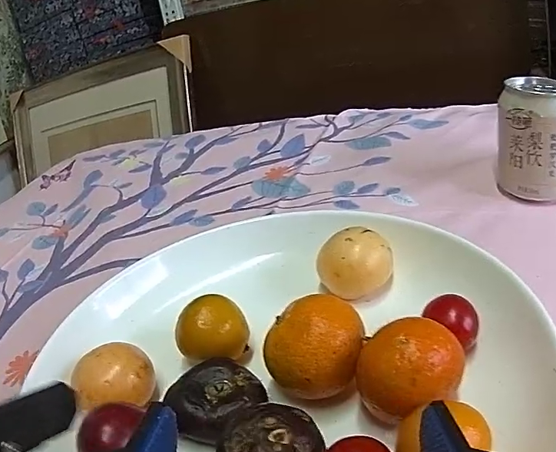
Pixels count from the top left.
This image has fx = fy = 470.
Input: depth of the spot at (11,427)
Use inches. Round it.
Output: 5 inches
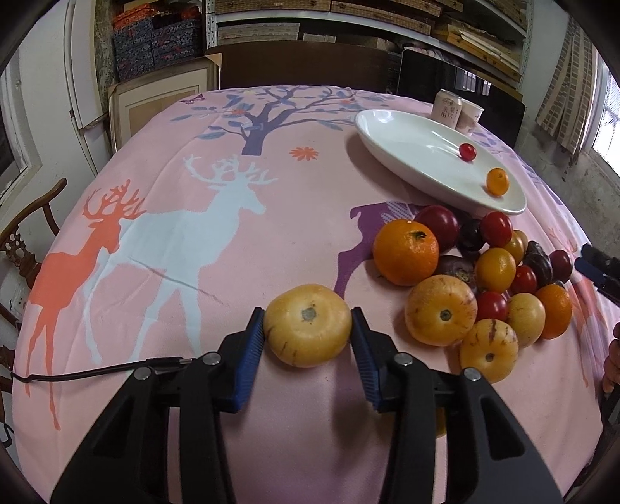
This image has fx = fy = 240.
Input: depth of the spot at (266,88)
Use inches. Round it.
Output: 19 inches
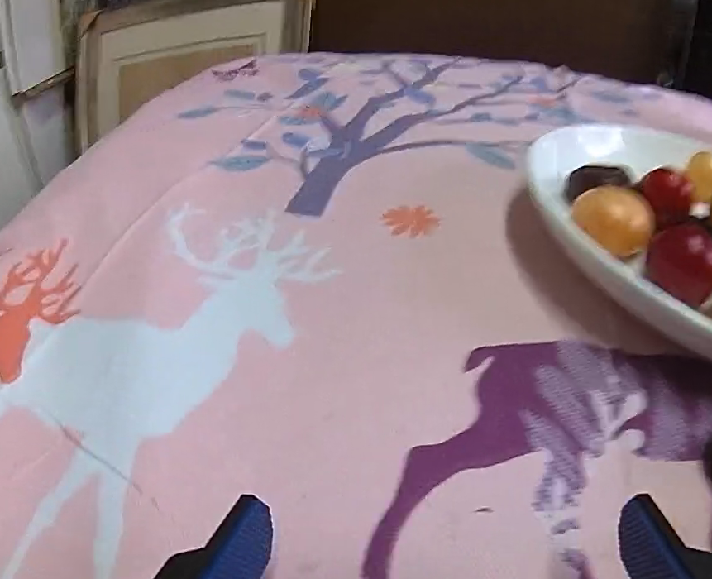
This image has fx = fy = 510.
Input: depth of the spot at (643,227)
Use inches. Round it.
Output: 9 inches
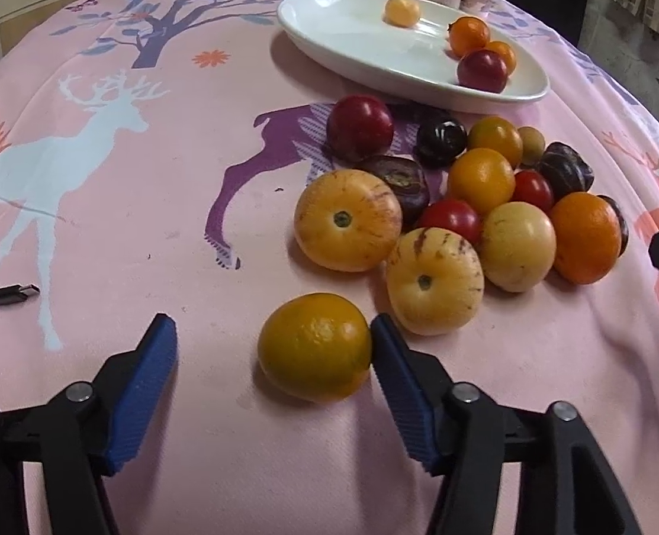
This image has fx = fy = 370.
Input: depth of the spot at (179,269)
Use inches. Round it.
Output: 6 inches
